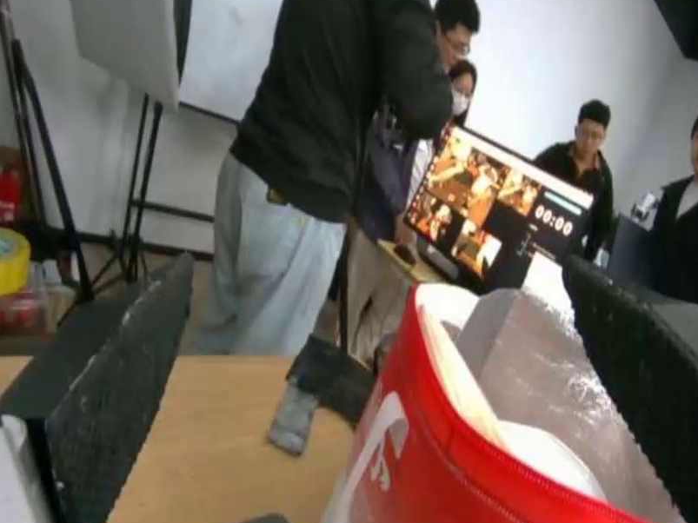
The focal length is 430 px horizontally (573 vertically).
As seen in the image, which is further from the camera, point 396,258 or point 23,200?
point 23,200

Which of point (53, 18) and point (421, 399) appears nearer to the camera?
point (421, 399)

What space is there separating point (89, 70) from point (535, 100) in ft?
10.822

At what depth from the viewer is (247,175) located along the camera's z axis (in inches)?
39.49

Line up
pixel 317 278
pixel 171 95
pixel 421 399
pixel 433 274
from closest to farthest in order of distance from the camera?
pixel 421 399, pixel 317 278, pixel 171 95, pixel 433 274

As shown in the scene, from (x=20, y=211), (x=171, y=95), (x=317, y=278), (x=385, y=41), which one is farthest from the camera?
(x=20, y=211)

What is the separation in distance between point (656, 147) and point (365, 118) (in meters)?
4.976

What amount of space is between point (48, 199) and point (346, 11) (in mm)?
1950

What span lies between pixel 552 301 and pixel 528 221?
0.932m

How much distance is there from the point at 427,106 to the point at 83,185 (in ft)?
7.071

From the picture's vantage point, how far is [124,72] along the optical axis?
1.352 metres

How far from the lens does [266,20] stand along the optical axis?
2.230m

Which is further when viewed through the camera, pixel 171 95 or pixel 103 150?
pixel 103 150

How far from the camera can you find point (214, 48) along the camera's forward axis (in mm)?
2148

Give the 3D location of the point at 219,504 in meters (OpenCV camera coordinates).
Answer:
(-0.147, 0.206, 0.473)

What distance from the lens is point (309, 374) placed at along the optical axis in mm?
754

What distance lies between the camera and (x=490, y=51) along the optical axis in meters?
3.184

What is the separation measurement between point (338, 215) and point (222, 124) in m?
1.666

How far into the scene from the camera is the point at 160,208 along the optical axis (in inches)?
95.77

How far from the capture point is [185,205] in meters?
2.529

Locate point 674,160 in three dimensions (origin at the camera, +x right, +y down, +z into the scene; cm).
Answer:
(347.0, -81.2, 456.8)

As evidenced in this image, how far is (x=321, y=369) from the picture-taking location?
777mm

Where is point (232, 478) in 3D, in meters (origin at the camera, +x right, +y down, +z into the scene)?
(-0.142, 0.198, 0.510)
